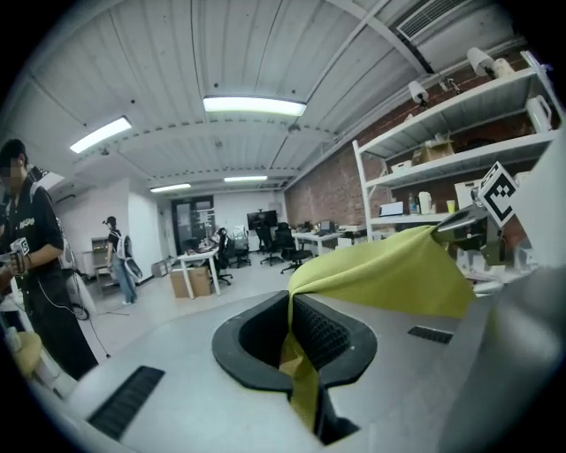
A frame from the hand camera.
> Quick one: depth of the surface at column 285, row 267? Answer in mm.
3083 mm
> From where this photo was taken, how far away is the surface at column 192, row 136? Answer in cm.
166.3 cm
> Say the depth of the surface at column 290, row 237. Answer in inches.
113.6 in
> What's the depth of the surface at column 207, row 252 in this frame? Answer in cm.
207.3 cm
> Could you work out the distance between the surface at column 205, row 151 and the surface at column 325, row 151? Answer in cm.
261.1 cm
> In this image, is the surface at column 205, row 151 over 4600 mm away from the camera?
Nope
